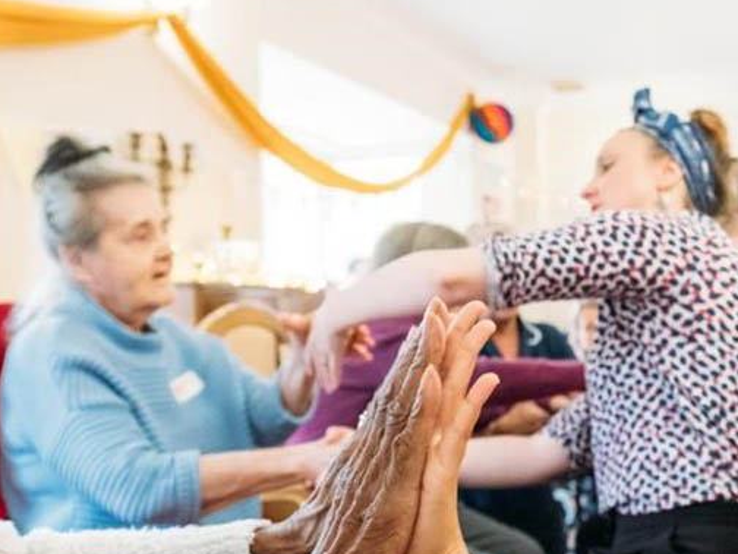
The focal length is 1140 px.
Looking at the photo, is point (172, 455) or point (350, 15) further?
point (350, 15)

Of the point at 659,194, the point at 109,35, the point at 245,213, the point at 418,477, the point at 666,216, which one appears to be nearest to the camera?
the point at 418,477

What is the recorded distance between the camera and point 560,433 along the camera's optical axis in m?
2.08

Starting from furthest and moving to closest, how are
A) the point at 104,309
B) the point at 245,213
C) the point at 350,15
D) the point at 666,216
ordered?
the point at 350,15 > the point at 245,213 > the point at 104,309 > the point at 666,216

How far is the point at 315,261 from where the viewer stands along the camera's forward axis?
7.54 metres

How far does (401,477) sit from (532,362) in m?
1.56

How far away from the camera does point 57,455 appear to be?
83.5 inches

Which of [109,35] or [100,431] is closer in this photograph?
[100,431]

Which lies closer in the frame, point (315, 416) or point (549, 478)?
point (549, 478)

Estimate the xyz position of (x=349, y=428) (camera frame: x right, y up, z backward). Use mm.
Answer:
(-44, -337, -2523)

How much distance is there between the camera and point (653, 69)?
31.2 feet

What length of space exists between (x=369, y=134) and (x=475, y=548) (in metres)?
6.23

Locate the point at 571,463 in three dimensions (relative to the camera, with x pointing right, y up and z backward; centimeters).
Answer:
(37, -34, -208)

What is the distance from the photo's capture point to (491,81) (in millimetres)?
9535

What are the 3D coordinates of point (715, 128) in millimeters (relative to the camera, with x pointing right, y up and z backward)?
(686, 293, -2279)

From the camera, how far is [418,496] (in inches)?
44.5

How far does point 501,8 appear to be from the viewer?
752 centimetres

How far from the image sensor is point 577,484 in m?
2.98

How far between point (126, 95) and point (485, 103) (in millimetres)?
4788

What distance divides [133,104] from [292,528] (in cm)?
398

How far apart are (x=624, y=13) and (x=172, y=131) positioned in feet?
12.0

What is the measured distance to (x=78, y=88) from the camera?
15.4ft

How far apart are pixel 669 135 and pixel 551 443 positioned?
61cm
